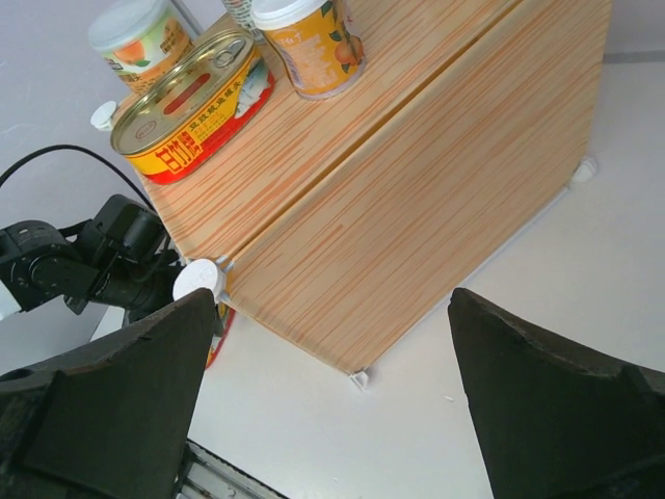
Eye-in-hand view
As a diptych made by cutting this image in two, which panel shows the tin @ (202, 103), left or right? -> left
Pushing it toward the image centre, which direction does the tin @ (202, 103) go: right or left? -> right
